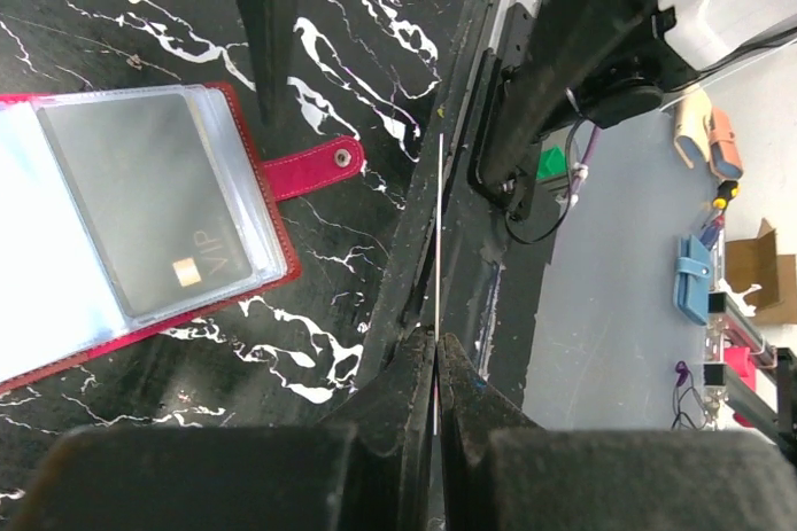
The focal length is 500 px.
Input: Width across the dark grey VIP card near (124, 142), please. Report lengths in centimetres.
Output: 5.4
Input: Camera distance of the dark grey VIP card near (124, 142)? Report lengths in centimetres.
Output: 19.9
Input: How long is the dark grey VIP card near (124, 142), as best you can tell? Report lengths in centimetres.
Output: 8.5
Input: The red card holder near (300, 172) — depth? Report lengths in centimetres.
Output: 26.6
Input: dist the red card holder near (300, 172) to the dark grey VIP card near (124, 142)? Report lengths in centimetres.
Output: 8.5
